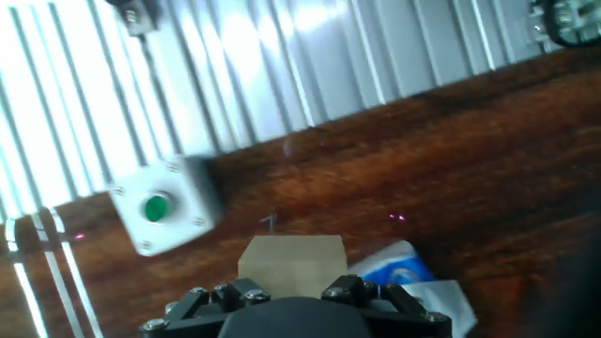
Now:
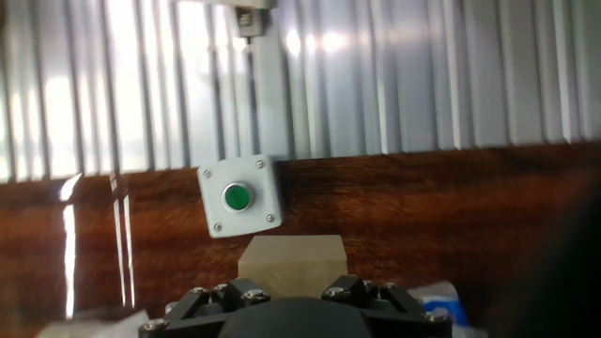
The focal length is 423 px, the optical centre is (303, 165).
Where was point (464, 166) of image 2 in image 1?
[394, 120]
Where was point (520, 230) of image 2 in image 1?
[465, 171]
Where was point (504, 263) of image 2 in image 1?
[457, 208]
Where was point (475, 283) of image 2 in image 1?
[432, 234]
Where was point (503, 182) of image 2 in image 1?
[437, 127]
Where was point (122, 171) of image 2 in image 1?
[44, 208]
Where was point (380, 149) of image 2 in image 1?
[306, 123]
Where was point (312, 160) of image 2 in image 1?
[239, 150]
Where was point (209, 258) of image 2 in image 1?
[159, 277]
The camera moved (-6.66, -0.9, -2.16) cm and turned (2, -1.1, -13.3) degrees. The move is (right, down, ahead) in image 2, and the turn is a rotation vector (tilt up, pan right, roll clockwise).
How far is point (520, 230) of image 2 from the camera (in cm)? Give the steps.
Match in image 1: (465, 171)
Lens distortion: small
With the camera's turn undone = (465, 171) rotated by (-2, 1.1, 13.3) degrees = (467, 224)
Parallax in x = 467 - 520 = -53 px
Pixels from centre = 467 - 303 = 164 px
Depth = (focal length · move right - pixels from centre · move ahead) / parallax = (423 · (-6.66) - 164 · (-2.16)) / (-53) = (-2817.18 - (-354.24)) / (-53) = -2462.94 / (-53) = 46.5 cm
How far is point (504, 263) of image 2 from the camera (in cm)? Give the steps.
Match in image 1: (457, 208)
Lens distortion: small
With the camera's turn undone = (457, 208) rotated by (-2, 1.1, 13.3) degrees = (451, 259)
Parallax in x = 451 - 504 = -53 px
Pixels from centre = 451 - 303 = 148 px
Depth = (focal length · move right - pixels from centre · move ahead) / parallax = (423 · (-6.66) - 148 · (-2.16)) / (-53) = (-2817.18 - (-319.68)) / (-53) = -2497.5 / (-53) = 47.1 cm
